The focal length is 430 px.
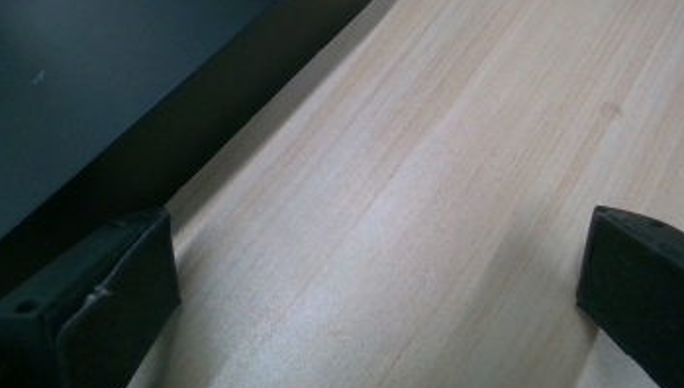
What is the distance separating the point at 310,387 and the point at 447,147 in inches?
2.75

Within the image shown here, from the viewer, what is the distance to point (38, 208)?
7.4cm

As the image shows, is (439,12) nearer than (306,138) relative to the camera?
No

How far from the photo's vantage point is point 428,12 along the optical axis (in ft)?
0.461

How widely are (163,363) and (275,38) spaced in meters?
0.082

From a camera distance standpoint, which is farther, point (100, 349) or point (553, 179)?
point (553, 179)

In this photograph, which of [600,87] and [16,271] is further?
[600,87]

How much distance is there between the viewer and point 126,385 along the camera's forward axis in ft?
0.224

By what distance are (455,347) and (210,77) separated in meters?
0.082

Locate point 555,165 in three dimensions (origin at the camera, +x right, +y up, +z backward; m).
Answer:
(0.058, 0.008, -0.115)

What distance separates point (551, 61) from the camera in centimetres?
13.2

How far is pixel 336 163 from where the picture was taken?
0.114m

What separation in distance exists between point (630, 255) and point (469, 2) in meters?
0.104

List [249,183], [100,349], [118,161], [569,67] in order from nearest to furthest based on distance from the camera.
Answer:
[100,349], [118,161], [249,183], [569,67]

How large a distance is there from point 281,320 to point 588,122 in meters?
0.101

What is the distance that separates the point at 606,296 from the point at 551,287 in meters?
0.023

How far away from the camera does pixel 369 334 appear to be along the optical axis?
0.095m

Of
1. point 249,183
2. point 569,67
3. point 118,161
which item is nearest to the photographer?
point 118,161

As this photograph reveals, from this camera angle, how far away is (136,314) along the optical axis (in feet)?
0.232

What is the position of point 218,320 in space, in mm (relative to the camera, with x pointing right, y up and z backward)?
(-28, -28, -95)

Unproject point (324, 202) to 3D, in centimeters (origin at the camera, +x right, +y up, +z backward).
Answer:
(-0.5, -0.2, -10.9)

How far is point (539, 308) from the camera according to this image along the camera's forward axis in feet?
0.323

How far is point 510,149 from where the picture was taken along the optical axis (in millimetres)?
117
